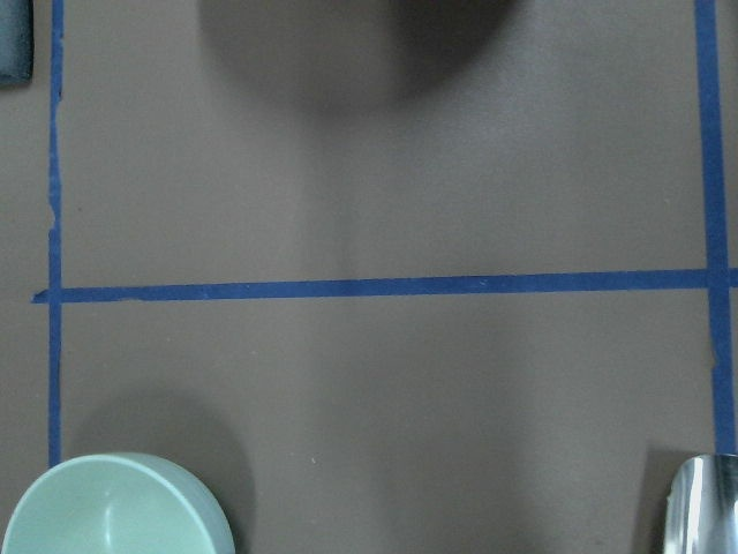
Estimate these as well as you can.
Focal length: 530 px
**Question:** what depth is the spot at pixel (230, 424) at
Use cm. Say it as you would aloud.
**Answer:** Thirty-three centimetres

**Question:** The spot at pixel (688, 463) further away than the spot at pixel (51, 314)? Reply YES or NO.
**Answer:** NO

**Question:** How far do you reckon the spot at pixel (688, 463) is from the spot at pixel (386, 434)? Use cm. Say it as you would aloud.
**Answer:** Sixteen centimetres

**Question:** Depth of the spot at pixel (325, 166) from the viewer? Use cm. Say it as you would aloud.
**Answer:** Thirty-two centimetres

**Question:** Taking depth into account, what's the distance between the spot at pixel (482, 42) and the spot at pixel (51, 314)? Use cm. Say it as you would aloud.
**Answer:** Thirty-three centimetres

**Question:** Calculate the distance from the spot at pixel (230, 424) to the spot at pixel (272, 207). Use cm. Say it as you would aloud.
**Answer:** Fourteen centimetres

